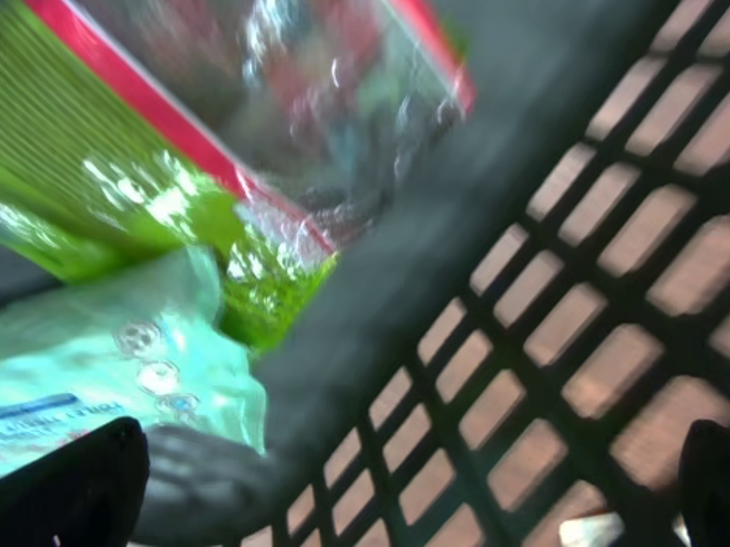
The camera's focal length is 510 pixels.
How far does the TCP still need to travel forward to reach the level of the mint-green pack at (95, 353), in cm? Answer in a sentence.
In the pointing direction, the distance still to close between the jaws and the mint-green pack at (95, 353) is 7.6 centimetres.
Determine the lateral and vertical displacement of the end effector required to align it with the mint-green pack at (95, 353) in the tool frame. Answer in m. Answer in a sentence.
The sideways and vertical offset from the gripper's axis to the mint-green pack at (95, 353) is 0.110 metres to the left and 0.033 metres down.
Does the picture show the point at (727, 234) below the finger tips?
No.
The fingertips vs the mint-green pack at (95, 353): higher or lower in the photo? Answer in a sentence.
In the photo, the fingertips appear lower than the mint-green pack at (95, 353).
